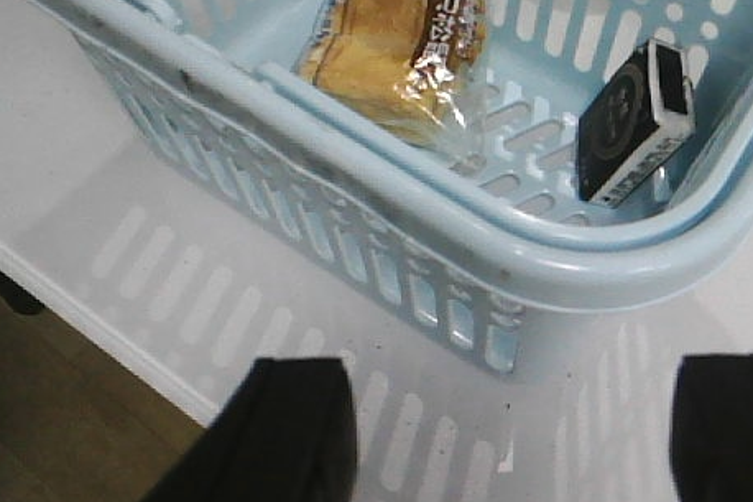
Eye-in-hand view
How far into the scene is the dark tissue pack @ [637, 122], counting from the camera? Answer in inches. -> The dark tissue pack @ [637, 122] sits about 15 inches away.
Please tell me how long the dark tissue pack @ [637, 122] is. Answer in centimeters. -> It's about 8 centimeters long.
